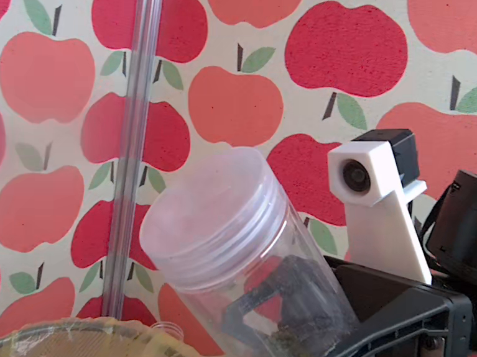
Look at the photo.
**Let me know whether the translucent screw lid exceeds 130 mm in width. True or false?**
false

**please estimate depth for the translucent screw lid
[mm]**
157

